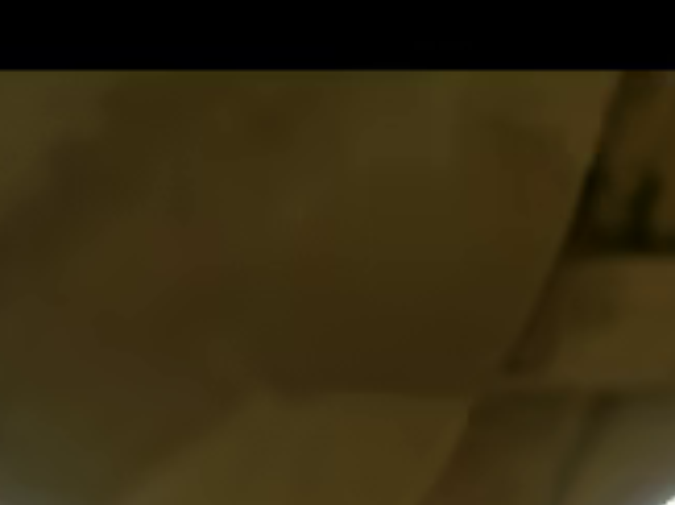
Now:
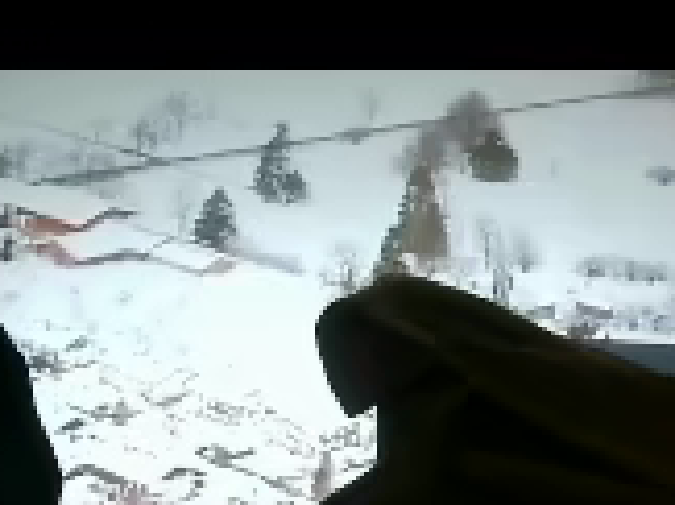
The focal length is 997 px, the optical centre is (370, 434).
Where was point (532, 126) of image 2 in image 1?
out of view
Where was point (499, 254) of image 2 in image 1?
out of view
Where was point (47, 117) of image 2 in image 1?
out of view
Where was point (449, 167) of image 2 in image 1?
out of view
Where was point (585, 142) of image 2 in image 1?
out of view
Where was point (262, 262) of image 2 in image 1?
out of view
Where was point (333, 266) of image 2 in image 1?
out of view
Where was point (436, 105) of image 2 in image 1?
out of view
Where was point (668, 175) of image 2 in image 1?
out of view
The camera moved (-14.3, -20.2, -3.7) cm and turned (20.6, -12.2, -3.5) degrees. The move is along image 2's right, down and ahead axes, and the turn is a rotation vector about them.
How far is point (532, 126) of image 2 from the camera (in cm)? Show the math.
In image 1: out of view, so can't triangulate
Depth by eye ≈ 45.2 cm
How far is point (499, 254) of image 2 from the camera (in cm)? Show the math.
In image 1: out of view, so can't triangulate
Depth by eye ≈ 43.8 cm
